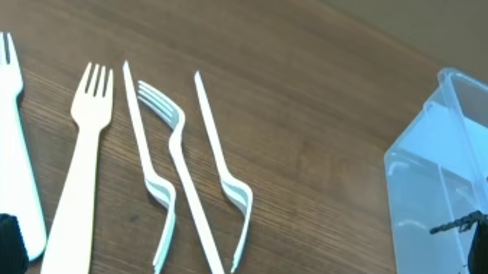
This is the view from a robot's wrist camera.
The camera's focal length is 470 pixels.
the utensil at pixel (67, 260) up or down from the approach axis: down
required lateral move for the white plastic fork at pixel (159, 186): left
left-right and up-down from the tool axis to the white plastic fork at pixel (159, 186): 5.5 centimetres to the left, 11.8 centimetres down
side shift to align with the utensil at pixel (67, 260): 9.1 centimetres to the left
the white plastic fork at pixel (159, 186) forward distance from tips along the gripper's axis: 15.7 centimetres
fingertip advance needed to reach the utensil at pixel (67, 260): 9.7 centimetres
